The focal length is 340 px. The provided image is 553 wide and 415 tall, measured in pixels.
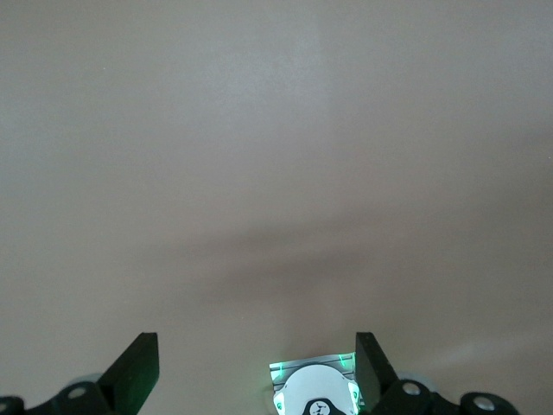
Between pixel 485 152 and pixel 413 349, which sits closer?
pixel 485 152

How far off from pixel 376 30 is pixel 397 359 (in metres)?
0.66

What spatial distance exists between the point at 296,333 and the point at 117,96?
576 mm

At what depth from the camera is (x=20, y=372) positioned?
27.69 inches

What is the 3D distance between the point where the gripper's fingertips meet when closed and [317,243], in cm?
50.6

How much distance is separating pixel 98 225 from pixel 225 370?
401 millimetres

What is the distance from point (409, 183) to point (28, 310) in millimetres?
803

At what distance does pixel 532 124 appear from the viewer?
0.63 meters

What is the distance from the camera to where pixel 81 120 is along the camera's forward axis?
0.60m

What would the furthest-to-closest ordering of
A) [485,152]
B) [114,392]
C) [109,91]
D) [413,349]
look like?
[413,349] > [485,152] > [109,91] > [114,392]

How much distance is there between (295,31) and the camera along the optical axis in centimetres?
57.9

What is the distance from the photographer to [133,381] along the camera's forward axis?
12.5cm

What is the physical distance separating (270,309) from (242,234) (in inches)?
6.66

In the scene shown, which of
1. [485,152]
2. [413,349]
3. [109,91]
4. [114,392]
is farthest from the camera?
[413,349]

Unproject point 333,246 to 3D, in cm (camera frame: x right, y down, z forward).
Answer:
(10.9, 7.1, 66.6)

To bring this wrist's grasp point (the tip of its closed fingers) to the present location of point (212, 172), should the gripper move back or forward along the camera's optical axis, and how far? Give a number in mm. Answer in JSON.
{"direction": "forward", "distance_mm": 463}

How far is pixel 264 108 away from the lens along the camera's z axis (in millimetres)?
605

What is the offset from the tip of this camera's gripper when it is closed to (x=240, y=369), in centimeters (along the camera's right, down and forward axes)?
(-7.3, 27.9, 55.5)

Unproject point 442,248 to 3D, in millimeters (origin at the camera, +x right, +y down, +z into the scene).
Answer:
(331, 75, 674)

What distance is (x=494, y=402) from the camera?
0.304 ft

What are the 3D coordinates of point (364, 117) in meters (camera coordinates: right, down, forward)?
(0.156, -0.173, 0.614)

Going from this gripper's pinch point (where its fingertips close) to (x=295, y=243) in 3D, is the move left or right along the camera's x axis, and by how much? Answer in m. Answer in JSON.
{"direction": "right", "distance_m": 0.043}

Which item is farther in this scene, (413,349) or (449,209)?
(413,349)

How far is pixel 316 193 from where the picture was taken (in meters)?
0.64

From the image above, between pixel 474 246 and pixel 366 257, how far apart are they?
0.730ft

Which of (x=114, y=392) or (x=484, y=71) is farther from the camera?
(x=484, y=71)

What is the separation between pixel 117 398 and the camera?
115mm
